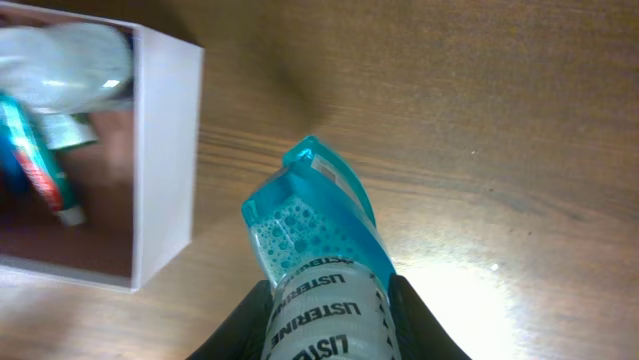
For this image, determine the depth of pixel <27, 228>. About 321 mm.
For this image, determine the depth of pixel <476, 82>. About 275 mm.
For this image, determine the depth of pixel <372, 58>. About 277 mm.
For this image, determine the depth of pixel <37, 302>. About 371 mm.
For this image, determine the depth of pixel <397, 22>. About 269 mm.
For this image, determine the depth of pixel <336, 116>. About 292 mm.
